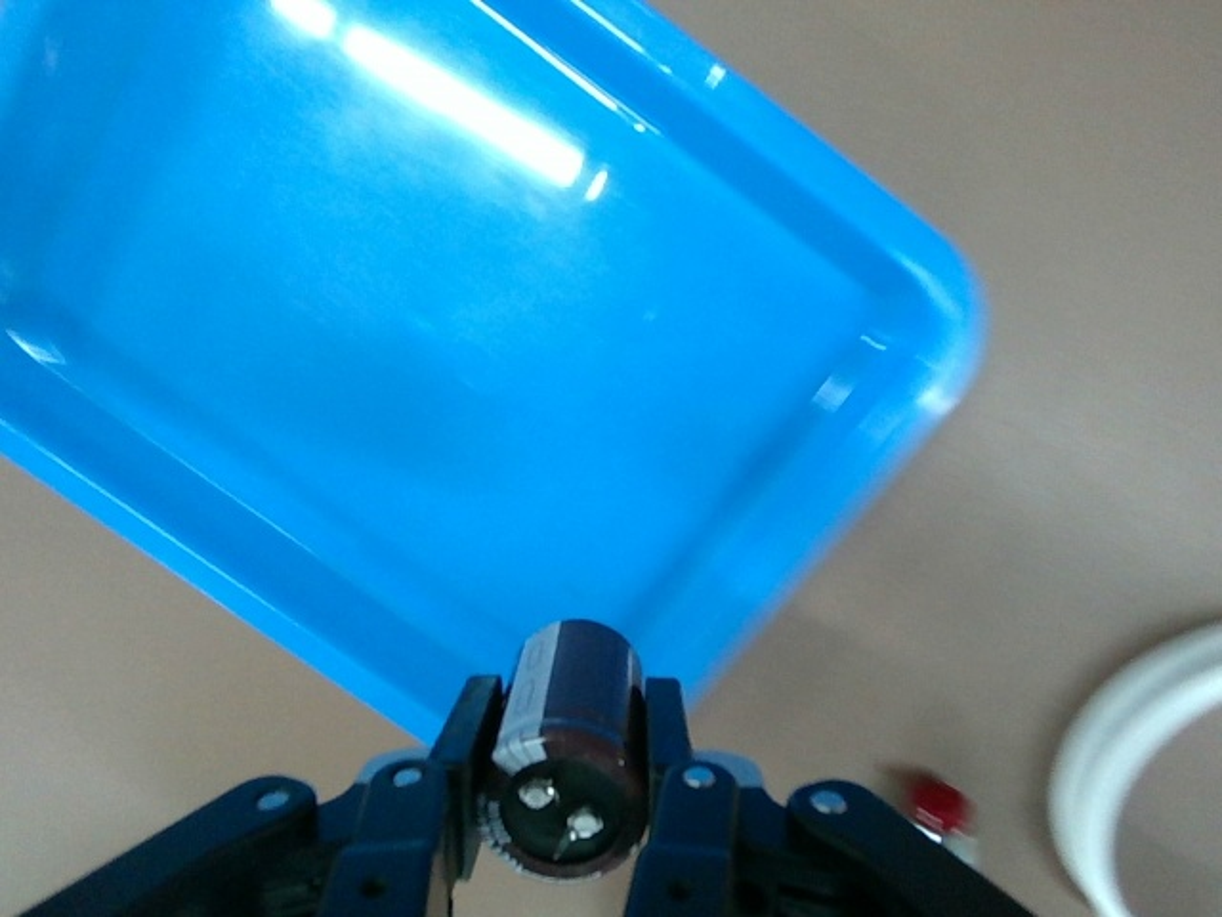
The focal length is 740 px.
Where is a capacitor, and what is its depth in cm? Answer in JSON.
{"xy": [568, 736], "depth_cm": 12.3}
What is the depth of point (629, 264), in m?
0.273
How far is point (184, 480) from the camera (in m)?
0.299
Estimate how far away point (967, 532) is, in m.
0.287
